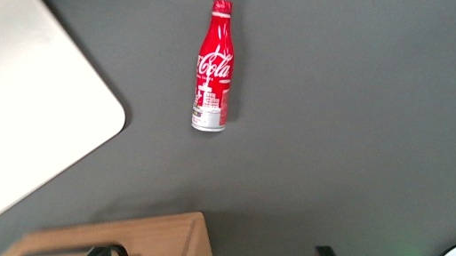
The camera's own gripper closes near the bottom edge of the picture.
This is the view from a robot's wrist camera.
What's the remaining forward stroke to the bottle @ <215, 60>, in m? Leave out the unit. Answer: 0.33
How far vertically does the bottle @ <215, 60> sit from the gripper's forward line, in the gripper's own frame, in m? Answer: 0.12 up
